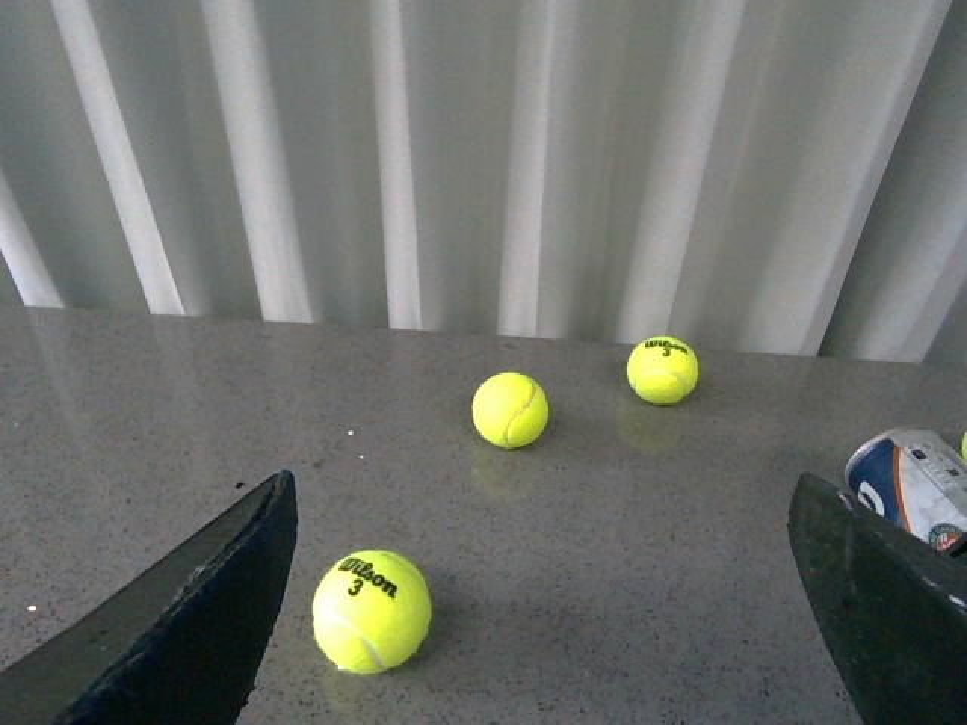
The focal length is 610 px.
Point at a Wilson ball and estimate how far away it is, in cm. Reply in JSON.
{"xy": [370, 607], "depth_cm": 32.1}
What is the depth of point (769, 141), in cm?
60.4
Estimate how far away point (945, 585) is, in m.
0.072
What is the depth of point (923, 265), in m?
0.649
